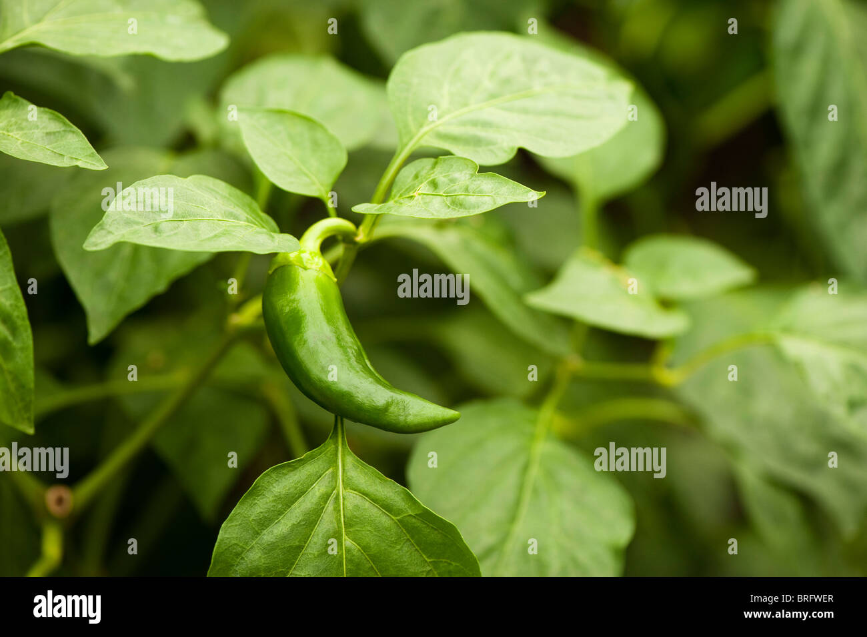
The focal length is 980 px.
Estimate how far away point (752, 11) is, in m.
0.566
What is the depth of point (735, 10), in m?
0.572
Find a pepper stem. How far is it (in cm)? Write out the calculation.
Pixel: (327, 231)
Opposite edges: (299, 242), (354, 223)
Size in pixels = √((354 − 299)² + (242 − 223)²) = 58 px
Actual size ≈ 1.5 cm
Depth = focal length × actual size / size in pixels = 980 × 1.5 / 58 = 25.3 cm
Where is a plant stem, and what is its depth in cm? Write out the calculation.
Pixel: (147, 429)
Opposite edges: (73, 505), (237, 333)
Size in pixels = √((237 − 73)² + (505 − 333)²) = 238 px
Actual size ≈ 7.8 cm
Depth = focal length × actual size / size in pixels = 980 × 7.8 / 238 = 32.1 cm
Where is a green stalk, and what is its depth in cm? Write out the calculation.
Pixel: (625, 414)
Opposite edges: (559, 426), (691, 413)
Size in pixels = √((691 − 559)² + (426 − 413)²) = 133 px
Actual size ≈ 5.7 cm
Depth = focal length × actual size / size in pixels = 980 × 5.7 / 133 = 42.0 cm
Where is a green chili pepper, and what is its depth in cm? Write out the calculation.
Pixel: (333, 343)
Opposite edges: (277, 257), (397, 431)
Size in pixels = √((397 − 277)² + (431 − 257)²) = 211 px
Actual size ≈ 5.4 cm
Depth = focal length × actual size / size in pixels = 980 × 5.4 / 211 = 25.1 cm
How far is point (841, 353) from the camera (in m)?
0.360
